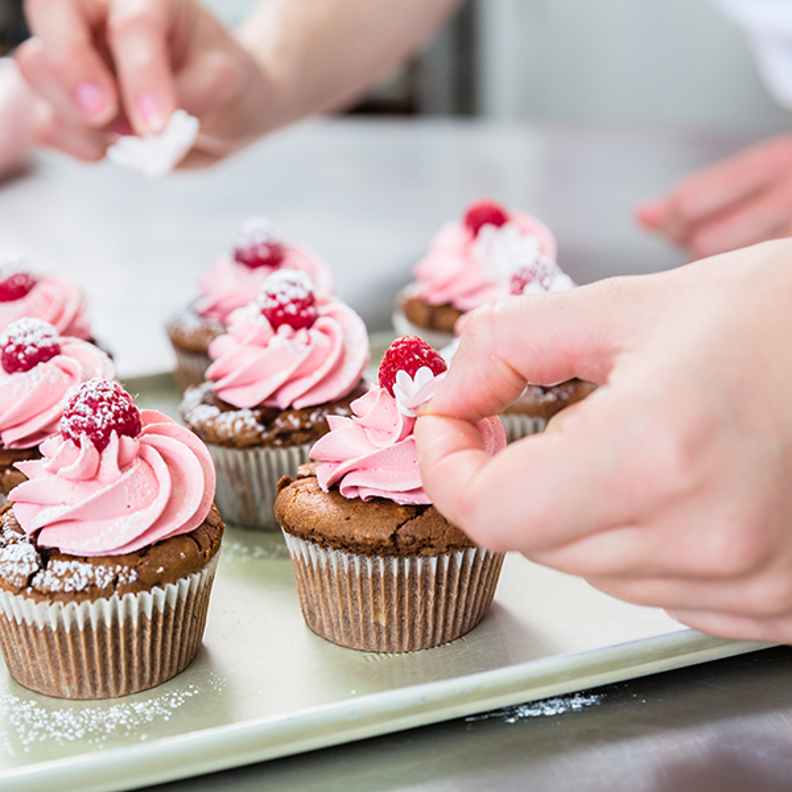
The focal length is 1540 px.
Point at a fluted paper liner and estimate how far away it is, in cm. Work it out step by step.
Location: (392, 594)
Edges: (297, 592), (493, 597)
Apparent size = √((493 − 297)² + (597 − 592)²) = 196 px
Physical size ≈ 6.0 cm
Depth = focal length × physical size / apparent size = 1540 × 6.0 / 196 = 47.1 cm
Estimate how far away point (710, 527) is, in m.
0.346
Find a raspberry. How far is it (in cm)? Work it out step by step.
Location: (99, 413)
Edges: (61, 420), (136, 408)
Apparent size = √((136 − 61)² + (420 − 408)²) = 76 px
Physical size ≈ 2.3 cm
Depth = focal length × physical size / apparent size = 1540 × 2.3 / 76 = 46.6 cm
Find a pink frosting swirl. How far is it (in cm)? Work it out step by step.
Location: (118, 489)
Edges: (15, 512), (213, 470)
Apparent size = √((213 − 15)² + (512 − 470)²) = 202 px
Physical size ≈ 6.0 cm
Depth = focal length × physical size / apparent size = 1540 × 6.0 / 202 = 45.7 cm
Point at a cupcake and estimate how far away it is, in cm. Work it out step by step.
Location: (383, 524)
Edges: (386, 353), (388, 651)
Apparent size = √((388 − 386)² + (651 − 353)²) = 298 px
Physical size ≈ 9.1 cm
Depth = focal length × physical size / apparent size = 1540 × 9.1 / 298 = 47.0 cm
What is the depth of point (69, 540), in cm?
45.0
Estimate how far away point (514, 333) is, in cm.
38.3
